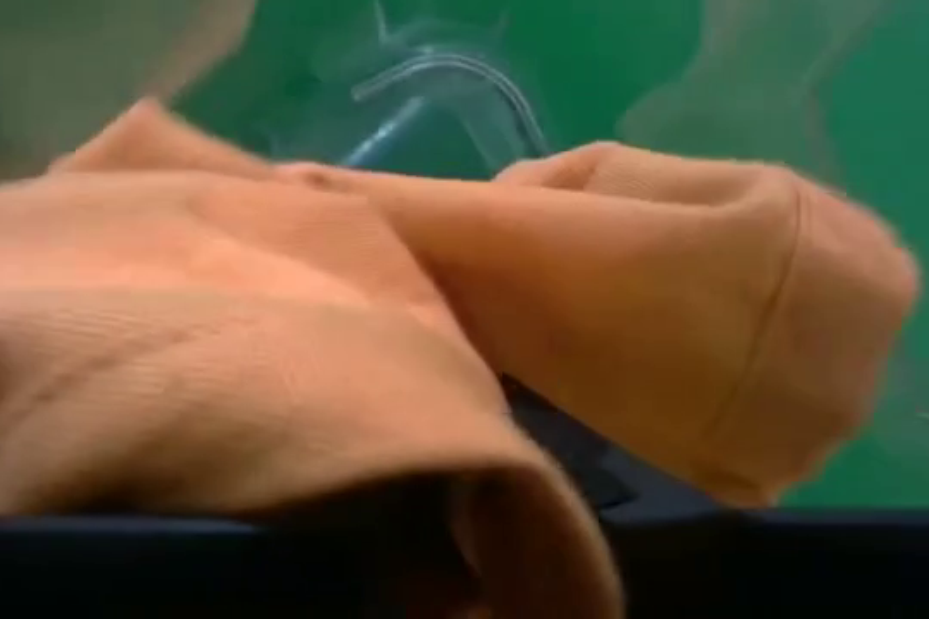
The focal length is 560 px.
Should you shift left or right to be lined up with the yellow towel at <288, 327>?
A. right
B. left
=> B
